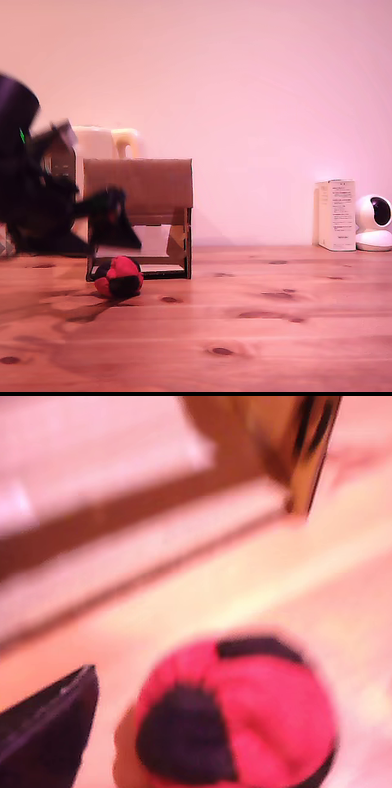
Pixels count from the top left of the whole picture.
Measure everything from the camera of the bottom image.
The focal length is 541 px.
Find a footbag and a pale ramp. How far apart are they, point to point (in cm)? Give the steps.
Footbag: pixel (230, 735), depth ≈ 14.7 cm
Pale ramp: pixel (53, 445), depth ≈ 21.2 cm
Difference in the image plane ≈ 11.5 cm
Depth difference = 21.2 - 14.7 = 6.5 cm
Straight-line distance = sqrt(difference in the image plane^2 + depth difference^2) = sqrt(11.5^2 + 6.5^2) = 13.2 cm
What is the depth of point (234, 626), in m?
0.210
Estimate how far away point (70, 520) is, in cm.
21.0
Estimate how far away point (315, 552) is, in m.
0.239
